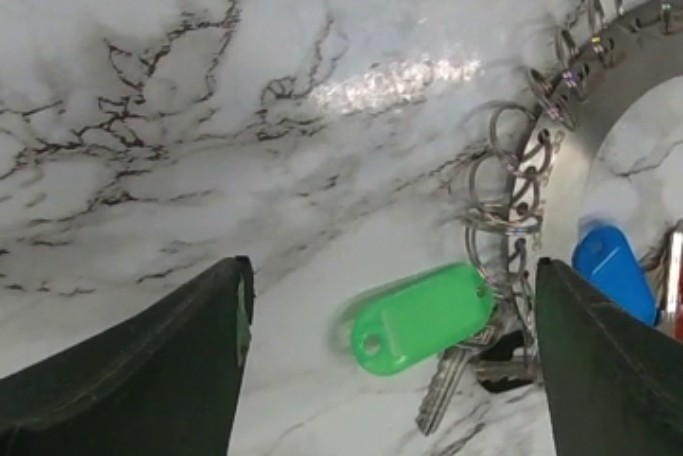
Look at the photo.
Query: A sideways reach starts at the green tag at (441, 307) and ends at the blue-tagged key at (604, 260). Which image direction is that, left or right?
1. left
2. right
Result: 2.
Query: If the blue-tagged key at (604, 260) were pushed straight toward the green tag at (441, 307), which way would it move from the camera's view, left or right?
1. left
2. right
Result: 1.
